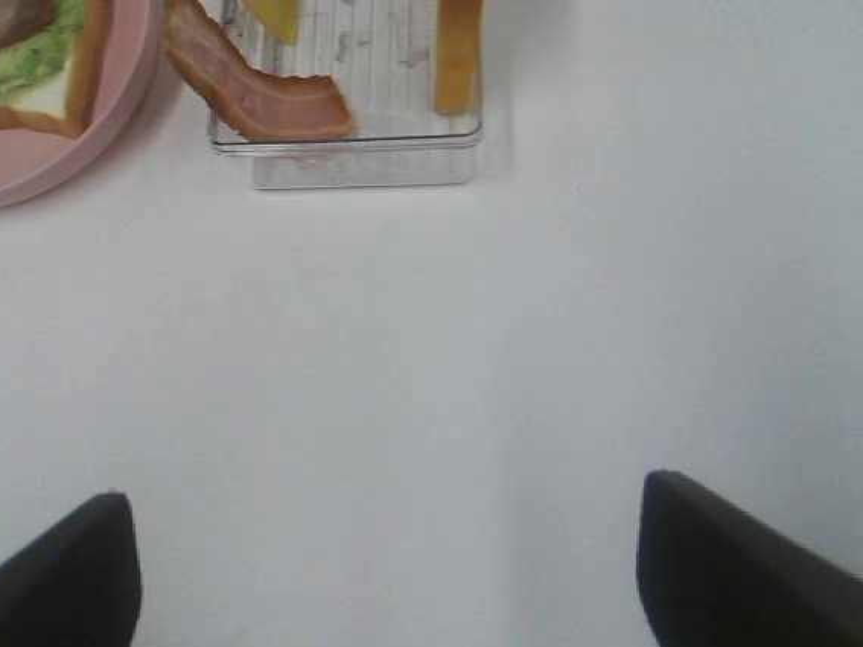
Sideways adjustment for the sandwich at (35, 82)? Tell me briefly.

0.180m left, roughly.

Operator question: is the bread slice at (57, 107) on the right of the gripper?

No

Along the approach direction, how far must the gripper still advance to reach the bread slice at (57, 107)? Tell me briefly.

Roughly 0.336m.

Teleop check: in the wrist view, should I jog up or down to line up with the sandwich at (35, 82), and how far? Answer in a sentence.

You need 0.052m up.

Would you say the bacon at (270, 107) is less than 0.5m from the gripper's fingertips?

Yes

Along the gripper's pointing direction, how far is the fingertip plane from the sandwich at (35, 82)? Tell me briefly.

Approximately 0.346m.

